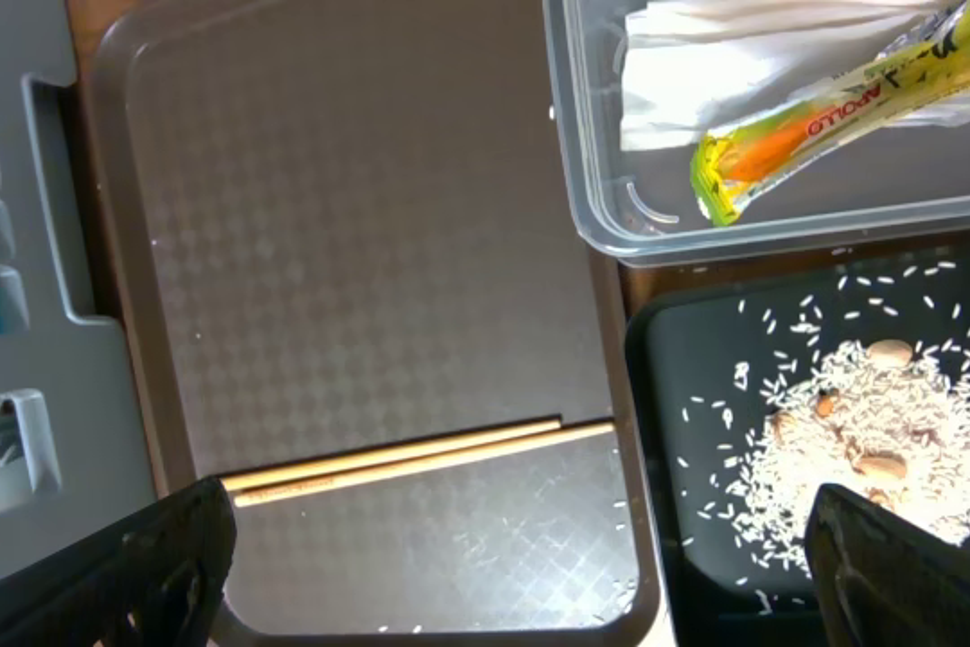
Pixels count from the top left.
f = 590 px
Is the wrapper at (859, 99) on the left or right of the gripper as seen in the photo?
Right, I think.

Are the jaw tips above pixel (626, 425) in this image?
No.

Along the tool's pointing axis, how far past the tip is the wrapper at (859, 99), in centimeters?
Around 18.8 centimeters to go.

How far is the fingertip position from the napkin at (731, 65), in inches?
I'd put it at 9.4 inches.

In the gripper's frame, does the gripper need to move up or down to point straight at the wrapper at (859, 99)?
It's up in the gripper's frame.

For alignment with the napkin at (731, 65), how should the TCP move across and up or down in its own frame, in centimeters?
Move the gripper 9.6 centimeters to the right and 6.8 centimeters up.

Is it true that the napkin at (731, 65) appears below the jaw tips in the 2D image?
No.

